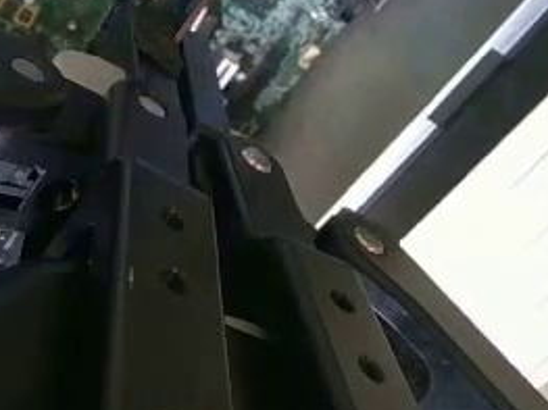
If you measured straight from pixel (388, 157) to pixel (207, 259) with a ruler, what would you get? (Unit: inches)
8.7
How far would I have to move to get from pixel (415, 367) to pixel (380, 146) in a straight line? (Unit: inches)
8.5
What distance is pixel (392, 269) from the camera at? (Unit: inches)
4.5
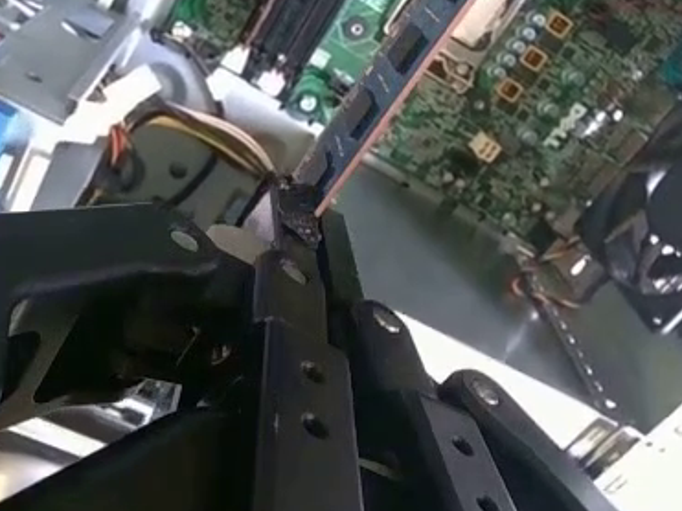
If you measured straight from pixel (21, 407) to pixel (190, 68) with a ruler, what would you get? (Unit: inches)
12.0
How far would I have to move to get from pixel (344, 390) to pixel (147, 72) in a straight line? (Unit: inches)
11.1
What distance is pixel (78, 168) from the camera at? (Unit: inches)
11.8
